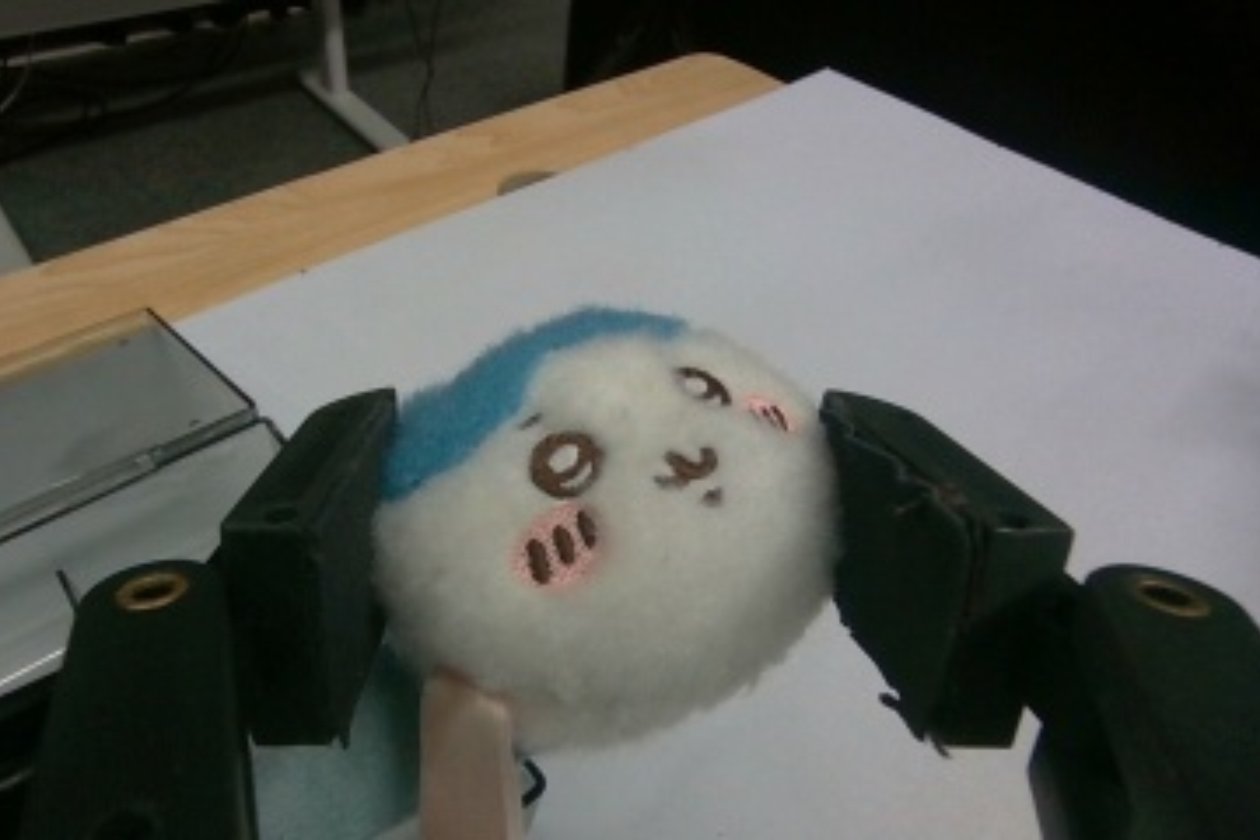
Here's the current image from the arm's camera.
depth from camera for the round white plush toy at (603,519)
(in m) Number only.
0.071

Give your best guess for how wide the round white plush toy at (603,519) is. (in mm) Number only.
50

